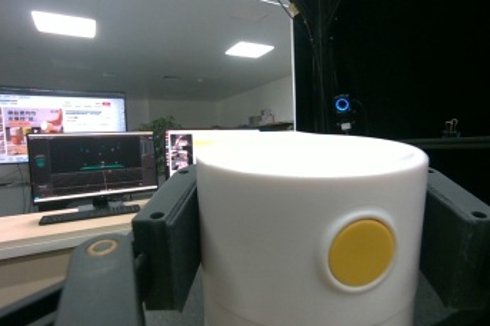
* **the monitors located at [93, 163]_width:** 32.3 cm.
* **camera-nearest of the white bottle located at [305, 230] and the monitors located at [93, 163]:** The white bottle.
